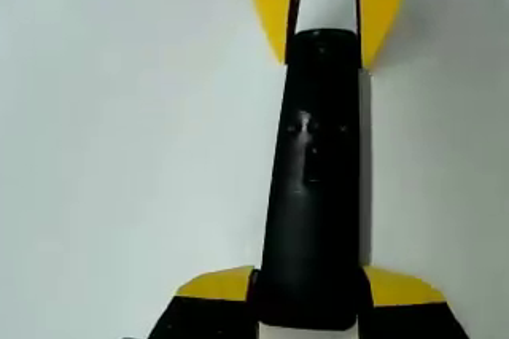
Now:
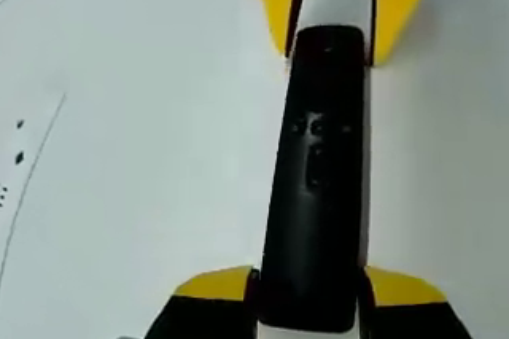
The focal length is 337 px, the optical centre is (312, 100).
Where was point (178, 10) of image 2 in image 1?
[34, 44]
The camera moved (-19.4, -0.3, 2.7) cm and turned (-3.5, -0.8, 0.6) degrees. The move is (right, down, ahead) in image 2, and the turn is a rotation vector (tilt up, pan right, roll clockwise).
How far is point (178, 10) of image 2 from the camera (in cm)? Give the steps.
Same point in image 1: (34, 44)
Lens distortion: too large to triangulate
Depth ≈ 24.0 cm
